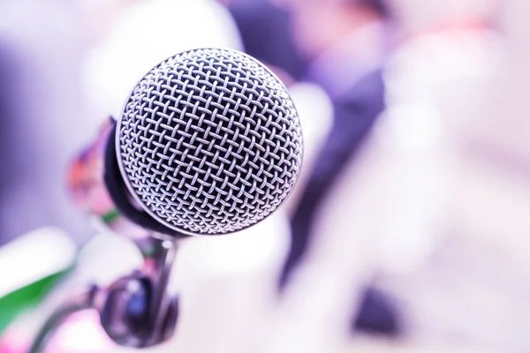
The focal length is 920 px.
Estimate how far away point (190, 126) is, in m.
0.249
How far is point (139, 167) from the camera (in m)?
0.254
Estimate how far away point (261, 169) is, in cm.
25.3
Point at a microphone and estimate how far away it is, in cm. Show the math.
Pixel: (191, 173)
Opposite edges: (111, 337), (249, 56)
Apparent span = √((249 − 111)² + (337 − 56)²) = 313 px
Physical span ≈ 8.6 cm
Depth = focal length × physical span / apparent span = 920 × 8.6 / 313 = 25.3 cm
